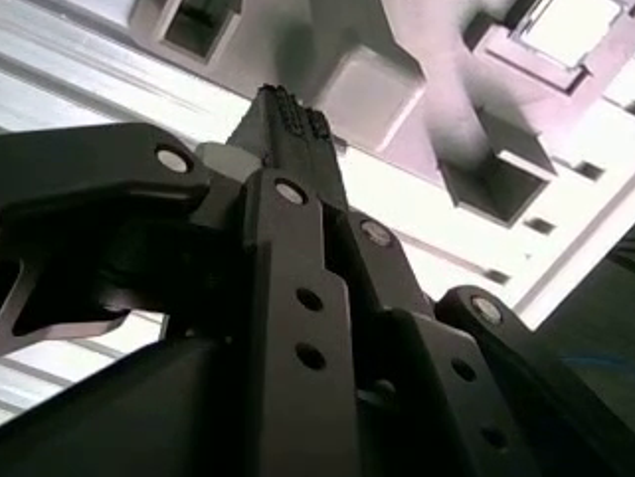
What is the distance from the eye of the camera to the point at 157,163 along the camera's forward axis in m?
0.111

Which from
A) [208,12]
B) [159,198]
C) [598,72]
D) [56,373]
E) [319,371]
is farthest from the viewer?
[56,373]

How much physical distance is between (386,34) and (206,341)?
6.78 inches

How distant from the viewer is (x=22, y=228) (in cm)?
9.1

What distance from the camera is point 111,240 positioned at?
0.107 meters

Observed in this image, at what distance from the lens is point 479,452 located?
0.085 meters

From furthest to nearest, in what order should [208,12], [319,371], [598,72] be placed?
[598,72], [208,12], [319,371]

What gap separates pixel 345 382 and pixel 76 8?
32.0 cm

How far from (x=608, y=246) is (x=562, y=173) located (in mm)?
60

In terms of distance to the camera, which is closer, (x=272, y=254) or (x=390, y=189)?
(x=272, y=254)

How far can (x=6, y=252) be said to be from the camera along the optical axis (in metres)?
0.092

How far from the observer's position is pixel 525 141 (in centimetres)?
39.0

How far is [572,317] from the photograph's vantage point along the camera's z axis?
1656 mm

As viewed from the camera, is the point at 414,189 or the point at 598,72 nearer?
the point at 598,72

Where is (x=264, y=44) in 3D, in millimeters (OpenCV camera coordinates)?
(-25, -92, 367)

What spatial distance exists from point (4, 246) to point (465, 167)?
0.348 meters

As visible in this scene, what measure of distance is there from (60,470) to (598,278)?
5.334 feet

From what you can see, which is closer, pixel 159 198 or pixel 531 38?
pixel 159 198

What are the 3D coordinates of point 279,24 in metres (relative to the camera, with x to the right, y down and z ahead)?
(-0.018, -0.100, 0.362)

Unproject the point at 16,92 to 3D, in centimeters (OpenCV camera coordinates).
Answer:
(-15.2, -7.4, 37.9)

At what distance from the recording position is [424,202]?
1.427ft

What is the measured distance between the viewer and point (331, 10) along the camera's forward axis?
0.284 metres

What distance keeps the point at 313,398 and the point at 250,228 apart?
0.035m
